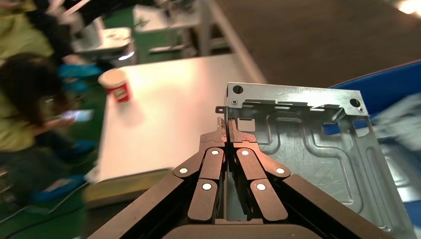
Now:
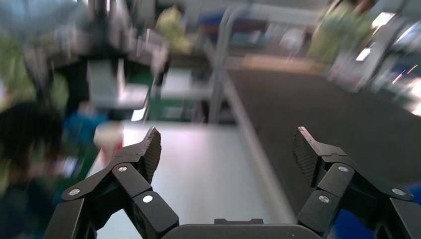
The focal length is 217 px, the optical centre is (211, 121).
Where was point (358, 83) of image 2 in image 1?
out of view
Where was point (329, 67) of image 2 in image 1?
out of view
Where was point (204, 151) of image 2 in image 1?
[202, 81]
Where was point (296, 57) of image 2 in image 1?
out of view
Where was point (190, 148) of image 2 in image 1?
[189, 80]
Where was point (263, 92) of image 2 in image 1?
[252, 15]
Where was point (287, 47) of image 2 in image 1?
out of view
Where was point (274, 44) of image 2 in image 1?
out of view
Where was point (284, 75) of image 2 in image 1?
out of view
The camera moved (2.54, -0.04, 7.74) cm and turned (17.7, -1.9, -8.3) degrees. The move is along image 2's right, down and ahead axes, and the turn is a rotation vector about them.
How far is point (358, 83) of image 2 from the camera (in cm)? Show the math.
Same point in image 1: out of view, so can't triangulate
Depth ~ 90.6 cm
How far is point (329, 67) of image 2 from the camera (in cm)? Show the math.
Same point in image 1: out of view, so can't triangulate
Depth ~ 110.8 cm
